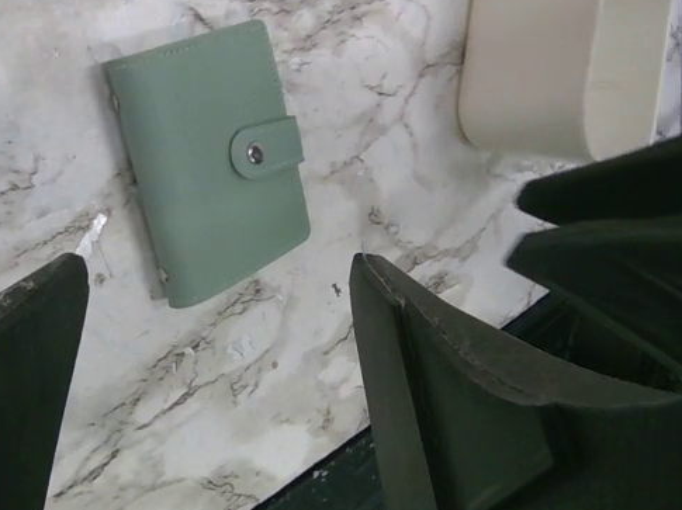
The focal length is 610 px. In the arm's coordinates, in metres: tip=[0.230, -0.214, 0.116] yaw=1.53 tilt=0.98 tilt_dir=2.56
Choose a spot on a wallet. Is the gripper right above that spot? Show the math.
Wallet: at (208, 129)
Going straight down, the gripper lands at: (61, 222)
Offset right in the image ≈ 0.055 m
Offset up in the image ≈ 0.035 m
Image right, in the arm's axes = (cos(yaw), sin(yaw)) = (cos(1.53), sin(1.53)) = (0.041, 0.999)
Image up, in the arm's axes = (-sin(yaw), cos(yaw)) = (-0.999, 0.041)
Move = offset right · image right + offset up · image up = 0.055 · (0.041, 0.999) + 0.035 · (-0.999, 0.041) = (-0.033, 0.056) m
New position = tip + move = (0.230, -0.214) + (-0.033, 0.056) = (0.197, -0.158) m
Distance to move = √((-0.033)² + 0.056²) = 0.065 m
Lined up (within 0.02 m)? 0.065 ≥ 0.02, so no
